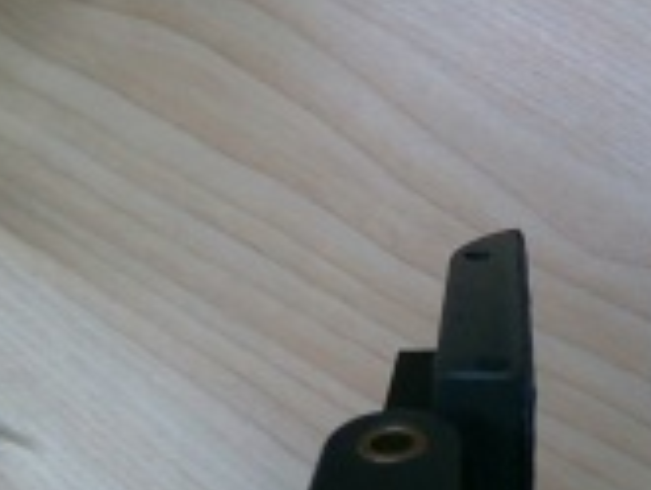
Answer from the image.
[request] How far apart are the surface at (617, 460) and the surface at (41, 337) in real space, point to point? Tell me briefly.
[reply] 0.124 m or so.
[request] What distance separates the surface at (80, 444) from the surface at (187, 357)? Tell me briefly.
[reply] 0.027 m or so.
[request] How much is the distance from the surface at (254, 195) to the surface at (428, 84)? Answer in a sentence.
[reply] They're about 0.045 m apart.
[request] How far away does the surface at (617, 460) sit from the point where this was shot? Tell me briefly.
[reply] About 0.166 m.
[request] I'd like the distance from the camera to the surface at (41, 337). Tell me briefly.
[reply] Maybe 0.200 m.
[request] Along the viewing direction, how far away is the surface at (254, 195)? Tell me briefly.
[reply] Somewhere near 0.196 m.
